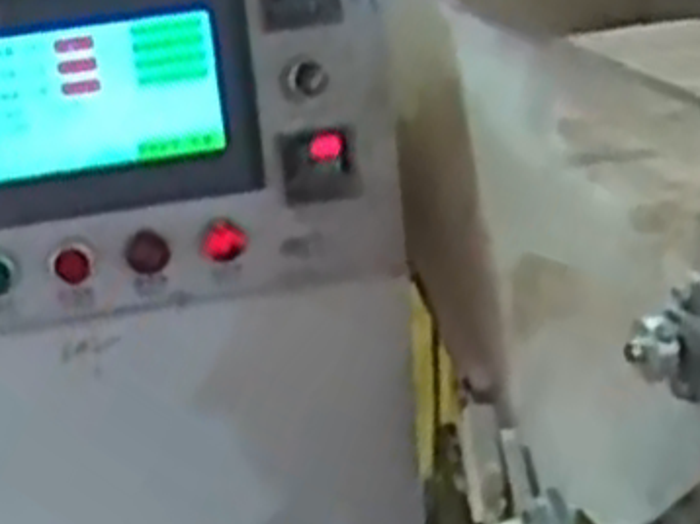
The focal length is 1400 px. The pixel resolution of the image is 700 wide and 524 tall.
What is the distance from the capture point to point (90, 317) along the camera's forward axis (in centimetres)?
89.5

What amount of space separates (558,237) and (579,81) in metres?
0.084

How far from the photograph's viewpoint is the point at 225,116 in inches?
34.94

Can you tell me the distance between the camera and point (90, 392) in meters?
0.928

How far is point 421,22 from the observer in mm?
835

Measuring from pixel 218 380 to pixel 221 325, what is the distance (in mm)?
36

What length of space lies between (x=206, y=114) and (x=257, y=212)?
71 millimetres

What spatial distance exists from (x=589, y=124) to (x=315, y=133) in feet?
0.797

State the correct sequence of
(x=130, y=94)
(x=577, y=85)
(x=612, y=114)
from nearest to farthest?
(x=612, y=114)
(x=577, y=85)
(x=130, y=94)

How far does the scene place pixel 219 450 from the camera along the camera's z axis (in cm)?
93.4

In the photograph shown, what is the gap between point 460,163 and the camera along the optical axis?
90.7 centimetres

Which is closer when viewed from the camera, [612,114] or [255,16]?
[612,114]

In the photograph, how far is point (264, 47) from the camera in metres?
0.879

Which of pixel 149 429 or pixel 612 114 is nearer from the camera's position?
pixel 612 114

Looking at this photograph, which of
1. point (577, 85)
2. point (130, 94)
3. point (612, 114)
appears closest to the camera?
point (612, 114)

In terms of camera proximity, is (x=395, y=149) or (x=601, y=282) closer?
(x=601, y=282)

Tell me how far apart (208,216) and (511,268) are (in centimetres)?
19.5

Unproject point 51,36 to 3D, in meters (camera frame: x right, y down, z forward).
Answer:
(-0.178, -0.135, 0.832)

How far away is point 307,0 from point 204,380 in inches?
9.86

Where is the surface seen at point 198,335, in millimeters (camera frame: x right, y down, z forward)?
(-98, 47, 903)

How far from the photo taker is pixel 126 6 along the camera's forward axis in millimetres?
855

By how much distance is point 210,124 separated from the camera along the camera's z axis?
2.920 feet

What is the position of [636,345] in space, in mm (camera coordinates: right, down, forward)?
(127, 37, 632)
